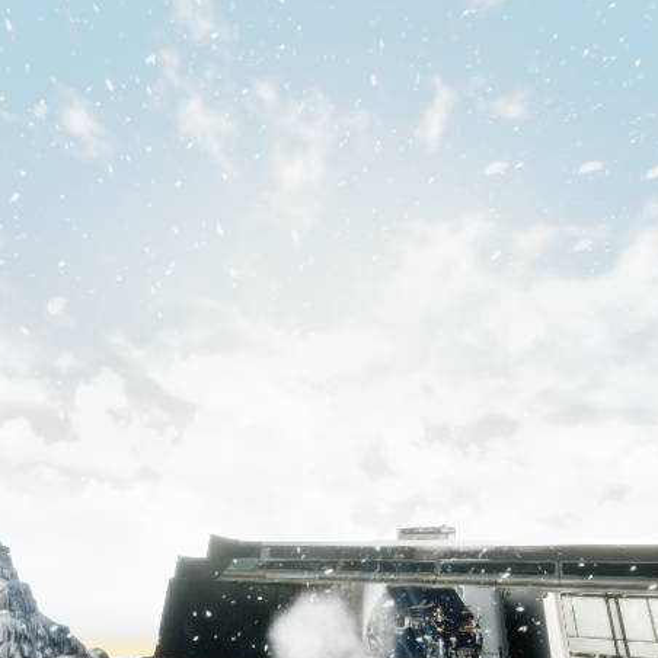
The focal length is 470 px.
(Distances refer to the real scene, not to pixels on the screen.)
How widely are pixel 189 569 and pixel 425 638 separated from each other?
1044cm

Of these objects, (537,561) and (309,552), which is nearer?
(537,561)

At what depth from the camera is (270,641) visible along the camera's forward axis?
14882 mm

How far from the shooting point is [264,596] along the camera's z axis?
51.9ft

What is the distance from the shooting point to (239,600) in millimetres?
16128

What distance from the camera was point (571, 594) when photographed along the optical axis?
12.1 m

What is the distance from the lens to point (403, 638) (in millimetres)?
21406

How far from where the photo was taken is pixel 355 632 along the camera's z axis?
1365 centimetres

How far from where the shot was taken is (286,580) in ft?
52.9

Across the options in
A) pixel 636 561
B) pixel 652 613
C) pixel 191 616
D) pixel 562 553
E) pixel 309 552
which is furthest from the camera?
pixel 309 552

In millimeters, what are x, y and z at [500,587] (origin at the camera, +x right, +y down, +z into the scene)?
(5070, 7823, 13131)

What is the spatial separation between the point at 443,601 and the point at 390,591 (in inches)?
94.3

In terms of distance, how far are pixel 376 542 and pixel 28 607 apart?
13.1 m

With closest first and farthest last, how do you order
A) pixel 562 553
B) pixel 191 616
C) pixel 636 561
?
1. pixel 636 561
2. pixel 562 553
3. pixel 191 616

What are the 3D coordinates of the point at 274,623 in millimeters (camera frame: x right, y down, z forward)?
(-1892, 10368, 15126)

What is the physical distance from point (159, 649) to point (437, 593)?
38.7 feet

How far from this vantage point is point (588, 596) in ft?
39.0

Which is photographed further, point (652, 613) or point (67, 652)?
point (67, 652)

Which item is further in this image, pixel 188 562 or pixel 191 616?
pixel 188 562

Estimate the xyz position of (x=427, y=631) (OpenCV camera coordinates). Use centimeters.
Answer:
(421, 1317, 1878)

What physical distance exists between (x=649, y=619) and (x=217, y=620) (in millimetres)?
13622

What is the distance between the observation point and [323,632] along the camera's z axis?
14287 millimetres

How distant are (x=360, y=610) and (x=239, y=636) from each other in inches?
192
